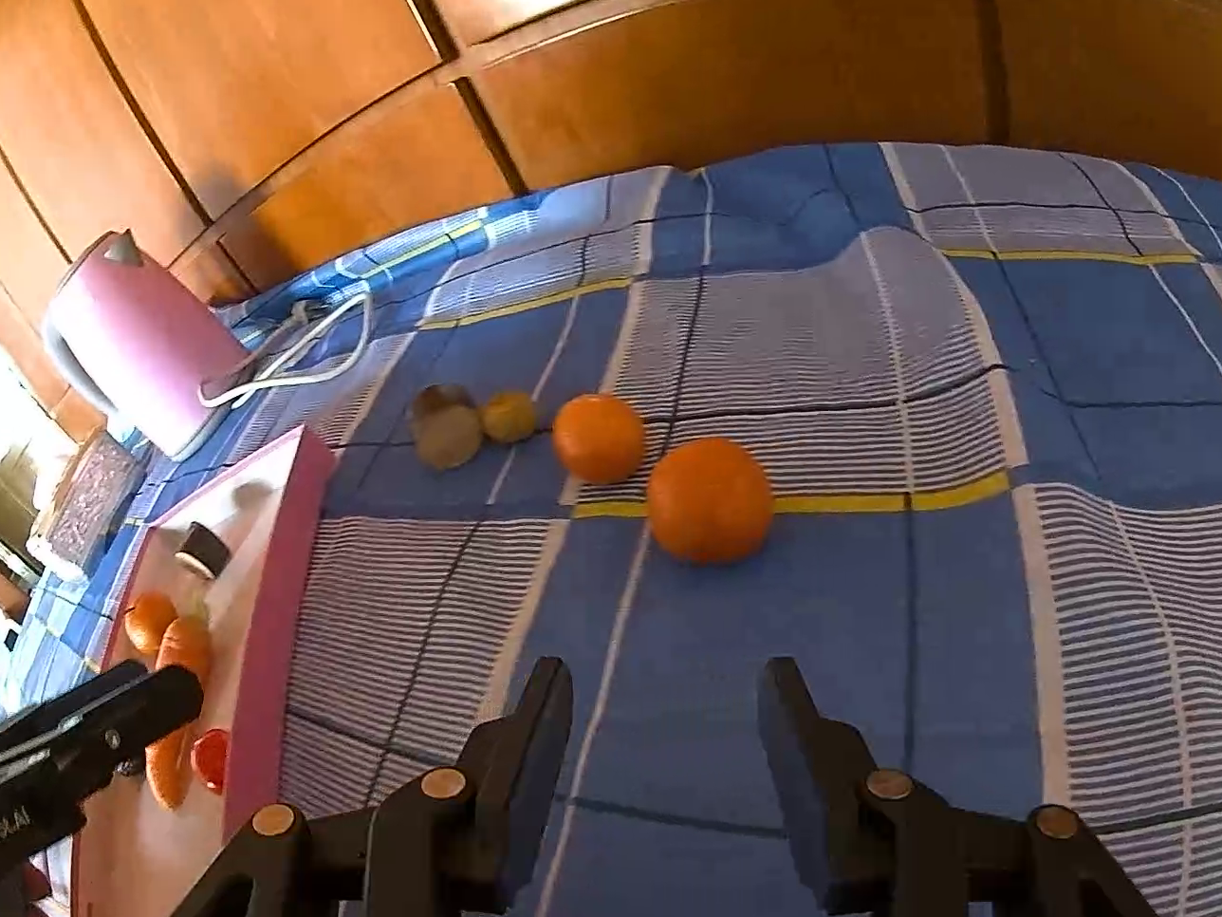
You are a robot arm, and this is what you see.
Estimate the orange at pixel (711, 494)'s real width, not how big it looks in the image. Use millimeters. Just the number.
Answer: 40
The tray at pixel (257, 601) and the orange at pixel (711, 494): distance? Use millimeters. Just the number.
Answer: 202
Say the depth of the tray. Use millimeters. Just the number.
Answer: 211
